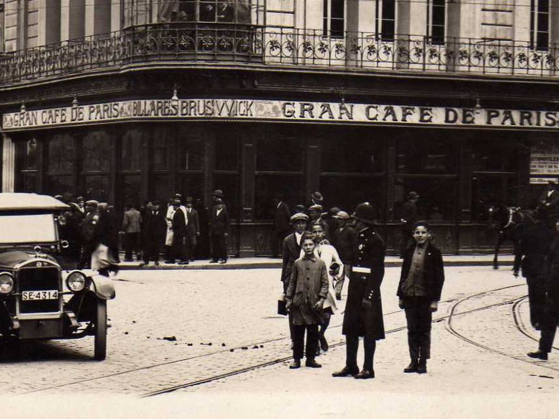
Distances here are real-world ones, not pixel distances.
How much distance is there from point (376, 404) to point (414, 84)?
799 inches

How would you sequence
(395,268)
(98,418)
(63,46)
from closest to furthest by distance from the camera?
(98,418) < (395,268) < (63,46)

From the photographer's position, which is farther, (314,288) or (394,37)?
(394,37)

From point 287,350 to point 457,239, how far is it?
56.5 ft

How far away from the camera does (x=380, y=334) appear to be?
32.2ft

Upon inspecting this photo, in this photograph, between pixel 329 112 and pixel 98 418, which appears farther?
pixel 329 112

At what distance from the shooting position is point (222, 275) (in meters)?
21.7

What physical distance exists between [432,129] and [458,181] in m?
1.79

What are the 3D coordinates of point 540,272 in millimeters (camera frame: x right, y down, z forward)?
(3656, 884, 12600)

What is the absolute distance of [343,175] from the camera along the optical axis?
27.1 meters

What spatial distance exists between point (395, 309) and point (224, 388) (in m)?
7.15

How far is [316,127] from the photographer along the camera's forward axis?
26.8m

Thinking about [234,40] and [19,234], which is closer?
[19,234]

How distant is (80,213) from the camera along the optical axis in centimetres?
2126

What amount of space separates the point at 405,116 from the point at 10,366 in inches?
749

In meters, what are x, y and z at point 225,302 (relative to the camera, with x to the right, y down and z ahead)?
(-0.99, 1.69, 16.41)

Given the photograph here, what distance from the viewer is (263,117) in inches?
1030

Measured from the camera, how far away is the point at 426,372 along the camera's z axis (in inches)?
400

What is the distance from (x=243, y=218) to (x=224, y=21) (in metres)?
5.65

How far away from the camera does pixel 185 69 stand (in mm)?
25335

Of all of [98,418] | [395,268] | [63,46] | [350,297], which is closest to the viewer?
[98,418]

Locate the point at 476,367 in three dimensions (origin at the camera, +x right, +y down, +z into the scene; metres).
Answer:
(2.28, 1.83, 10.42)

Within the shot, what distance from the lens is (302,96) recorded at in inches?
1044
